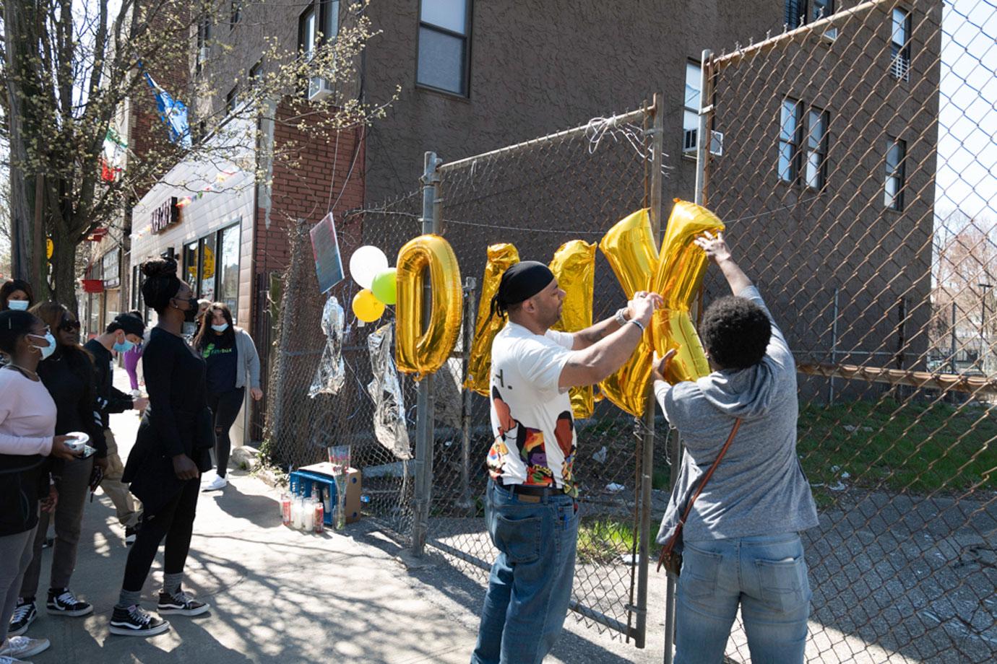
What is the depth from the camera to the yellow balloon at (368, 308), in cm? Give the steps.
Opposite edges: (354, 295), (378, 319)
Real size parallel to the image plane: about 30.3 cm
Apparent size = sqrt((378 - 354)^2 + (319 - 295)^2) = 34 px
Focal length: about 670 px
Distance = focal length * real size / apparent size = 670 * 30.3 / 34 = 597.1 cm
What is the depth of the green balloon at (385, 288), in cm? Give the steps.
Opposite edges: (387, 267), (387, 305)
Real size parallel to the image plane: about 30.6 cm
Apparent size = 305 - 267 = 38 px
Distance = focal length * real size / apparent size = 670 * 30.6 / 38 = 539.5 cm
